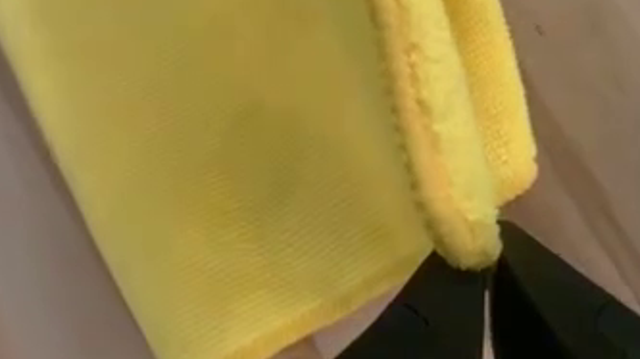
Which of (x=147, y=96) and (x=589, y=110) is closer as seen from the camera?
(x=589, y=110)

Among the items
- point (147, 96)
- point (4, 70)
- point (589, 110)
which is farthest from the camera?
point (4, 70)

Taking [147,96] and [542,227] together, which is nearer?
[542,227]

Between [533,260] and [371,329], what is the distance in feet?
0.094

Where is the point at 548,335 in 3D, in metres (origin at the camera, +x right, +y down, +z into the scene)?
(0.024, 0.017, 0.065)

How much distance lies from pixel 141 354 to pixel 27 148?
7.8cm

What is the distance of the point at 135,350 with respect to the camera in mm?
214

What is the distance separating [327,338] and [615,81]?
11.5cm

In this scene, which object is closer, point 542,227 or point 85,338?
point 542,227

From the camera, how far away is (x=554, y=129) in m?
0.174

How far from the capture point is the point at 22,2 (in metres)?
0.214

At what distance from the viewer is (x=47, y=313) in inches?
8.78

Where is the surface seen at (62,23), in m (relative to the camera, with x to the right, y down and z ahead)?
(-0.079, -0.049, 0.209)

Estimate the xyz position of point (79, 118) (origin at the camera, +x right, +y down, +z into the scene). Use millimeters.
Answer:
(-73, -20, 208)

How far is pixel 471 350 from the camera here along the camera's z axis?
6.3cm

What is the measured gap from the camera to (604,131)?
0.170m

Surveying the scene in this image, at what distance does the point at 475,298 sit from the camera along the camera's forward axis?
74mm

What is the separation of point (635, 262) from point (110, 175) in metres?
0.159

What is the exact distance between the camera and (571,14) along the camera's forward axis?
0.565 ft

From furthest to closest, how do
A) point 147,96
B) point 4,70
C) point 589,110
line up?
point 4,70 → point 147,96 → point 589,110

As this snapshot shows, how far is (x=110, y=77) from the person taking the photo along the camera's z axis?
8.03 inches

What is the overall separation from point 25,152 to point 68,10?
51 millimetres
